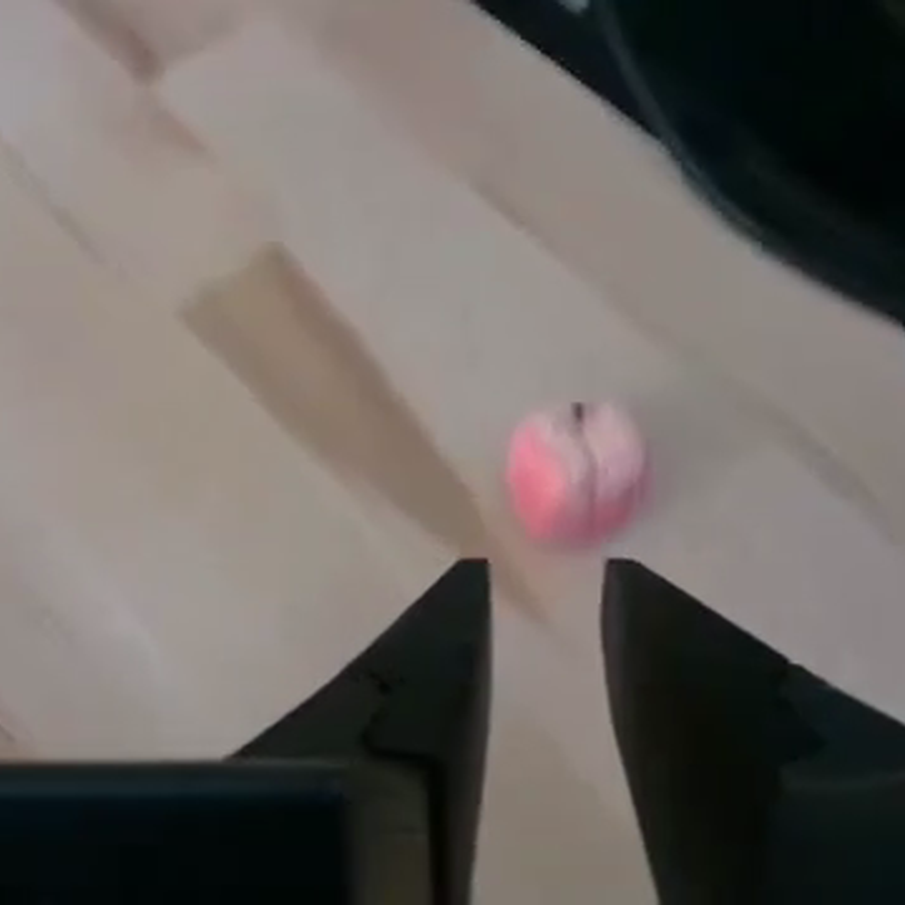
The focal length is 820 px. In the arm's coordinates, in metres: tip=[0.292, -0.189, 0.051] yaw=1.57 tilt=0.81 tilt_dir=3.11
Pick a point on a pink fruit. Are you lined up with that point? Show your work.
Pink fruit: at (576, 453)
Spot straight below the gripper: (525, 696)
Gap right in the image ~ 0.010 m
Gap up in the image ~ 0.046 m
Image right, in the arm's axes = (cos(yaw), sin(yaw)) = (cos(1.57), sin(1.57)) = (0.001, 1.000)
Image up, in the arm's axes = (-sin(yaw), cos(yaw)) = (-1.000, 0.001)
Move = gap right * image right + gap up * image up = 0.010 * (0.001, 1.000) + 0.046 * (-1.000, 0.001) = (-0.046, 0.010) m
Target = tip + move = (0.292, -0.189) + (-0.046, 0.010) = (0.246, -0.179) m
Length of the move = sqrt((-0.046)**2 + 0.010**2) = 0.047 m
Lined up (within 0.02 m)? 0.047 >= 0.02, so no
